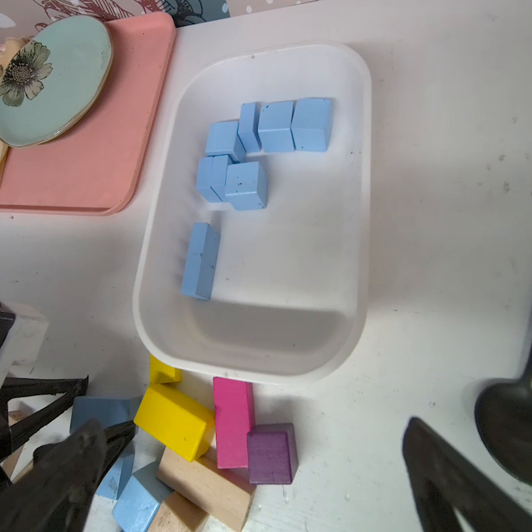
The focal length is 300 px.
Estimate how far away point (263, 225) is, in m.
0.278
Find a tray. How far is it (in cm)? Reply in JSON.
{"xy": [292, 240], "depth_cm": 26.7}
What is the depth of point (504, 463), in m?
0.172
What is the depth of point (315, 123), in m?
0.256
